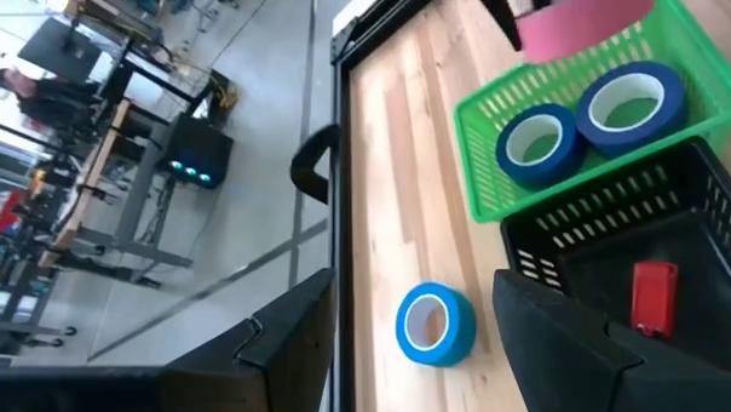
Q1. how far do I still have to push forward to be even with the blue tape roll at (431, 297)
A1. roughly 170 millimetres

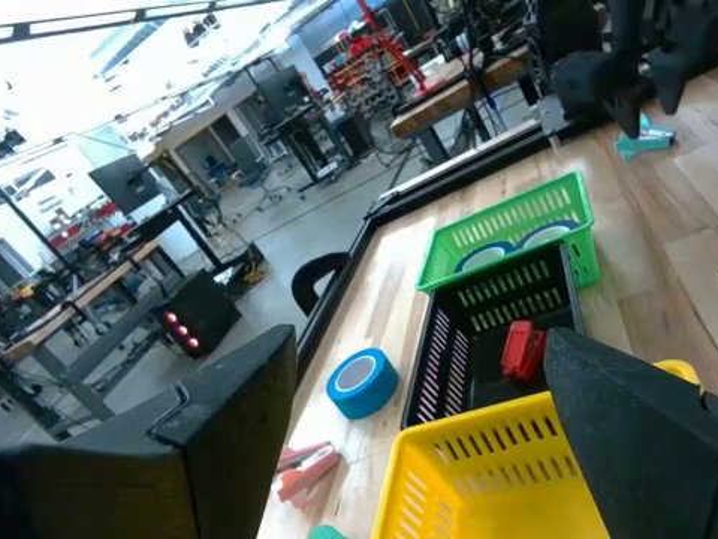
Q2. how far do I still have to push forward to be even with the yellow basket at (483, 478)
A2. roughly 121 millimetres

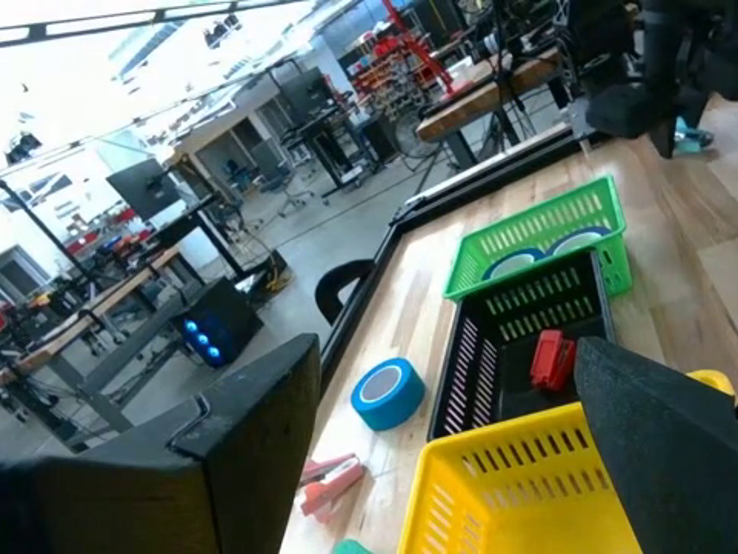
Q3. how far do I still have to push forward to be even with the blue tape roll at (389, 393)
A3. roughly 255 millimetres

